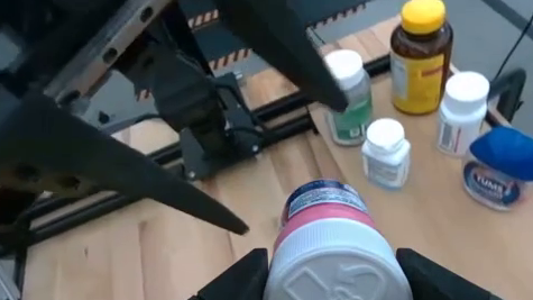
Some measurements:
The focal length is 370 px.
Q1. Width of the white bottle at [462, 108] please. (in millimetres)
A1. roughly 47 millimetres

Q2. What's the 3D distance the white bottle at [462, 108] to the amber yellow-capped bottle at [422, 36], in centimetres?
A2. roughly 9.7 centimetres

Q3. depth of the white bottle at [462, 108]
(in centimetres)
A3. roughly 39.4 centimetres

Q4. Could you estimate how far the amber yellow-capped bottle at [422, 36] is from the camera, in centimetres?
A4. roughly 41.6 centimetres

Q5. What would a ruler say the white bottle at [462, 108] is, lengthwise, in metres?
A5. roughly 0.099 metres

